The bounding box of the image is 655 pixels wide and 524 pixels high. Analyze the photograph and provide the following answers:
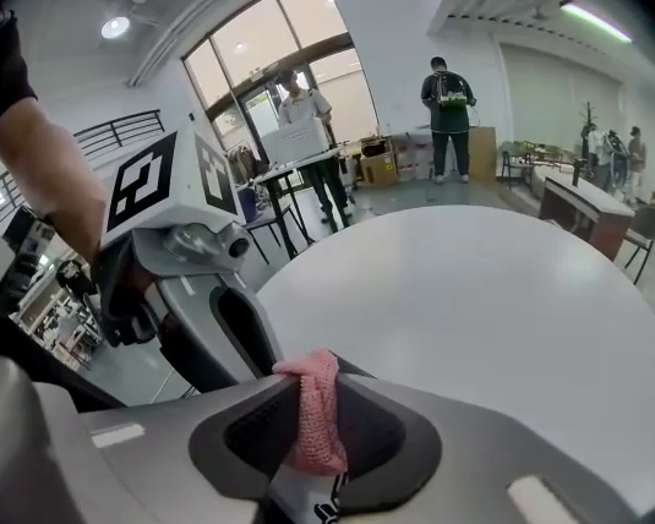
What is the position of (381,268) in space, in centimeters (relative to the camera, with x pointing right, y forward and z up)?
(6.3, 21.2, -0.7)

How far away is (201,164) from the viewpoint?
0.10 metres

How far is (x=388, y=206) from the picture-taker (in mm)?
2184

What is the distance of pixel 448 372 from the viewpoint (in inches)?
4.06

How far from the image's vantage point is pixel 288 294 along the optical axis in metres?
0.22

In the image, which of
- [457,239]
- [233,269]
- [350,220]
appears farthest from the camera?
[350,220]

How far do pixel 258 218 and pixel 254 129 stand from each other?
349.0 cm

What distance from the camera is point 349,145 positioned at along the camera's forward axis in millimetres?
3231

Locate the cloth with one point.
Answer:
(316, 422)

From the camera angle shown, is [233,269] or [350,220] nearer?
[233,269]

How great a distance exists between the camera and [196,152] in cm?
10.2

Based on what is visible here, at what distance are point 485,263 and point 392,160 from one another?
10.021 ft

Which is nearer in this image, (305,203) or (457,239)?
(457,239)

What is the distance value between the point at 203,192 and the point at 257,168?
14.603 ft

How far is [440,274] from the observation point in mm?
179

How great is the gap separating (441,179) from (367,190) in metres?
1.14

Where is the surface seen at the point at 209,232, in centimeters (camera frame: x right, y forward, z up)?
(-8.0, 11.4, 2.2)

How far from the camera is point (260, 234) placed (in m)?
2.72
